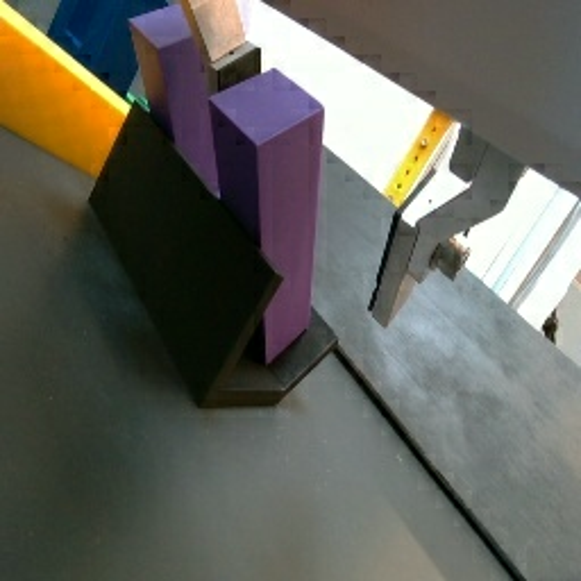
Q: In this image, is the spot at pixel <105, 550> over 200 mm away from the camera?
A: No.
Q: Could you estimate how far the spot at pixel <393, 182> is from the camera?
A: Approximately 537 mm.
Q: Do you think the spot at pixel <482, 366> or the spot at pixel <284, 284> is closer to the camera?
A: The spot at pixel <284, 284>.
Q: Depth comparison between the spot at pixel <216, 100> and the spot at pixel <148, 539>: which is farther?
A: The spot at pixel <216, 100>.
Q: How far is the spot at pixel <64, 237> from where the picture was taken?
A: Approximately 150 mm.
